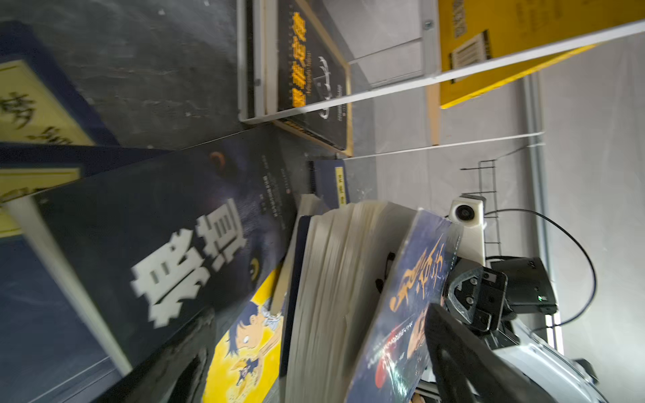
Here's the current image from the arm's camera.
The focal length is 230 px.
1. Along the viewing direction, how far away is the spot at pixel (288, 257)? In inches, please. A rough figure will do.
Approximately 11 inches.
2. How far back from the lens is the spot at (175, 244)? In inches, please. A rough figure will do.
Approximately 6 inches.
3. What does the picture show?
A wide-angle view from a gripper shows several books with East Asian characters on their covers on a dark surface, with a rack above and a robot arm off to the right.
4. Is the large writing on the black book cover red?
No, the large characters on the black cover are white.
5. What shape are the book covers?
Rectangular
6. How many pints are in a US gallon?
Eight pints
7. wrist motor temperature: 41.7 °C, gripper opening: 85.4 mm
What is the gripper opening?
The gripper opening is 85.4 mm.
8. Which of the spot at pixel (453, 24) and the spot at pixel (204, 268) is at the greater distance from the camera?
The spot at pixel (453, 24).
9. I'm wondering how far the spot at pixel (453, 24) is from the spot at (175, 244). In inches, please. A rough figure will do.
Approximately 12 inches.
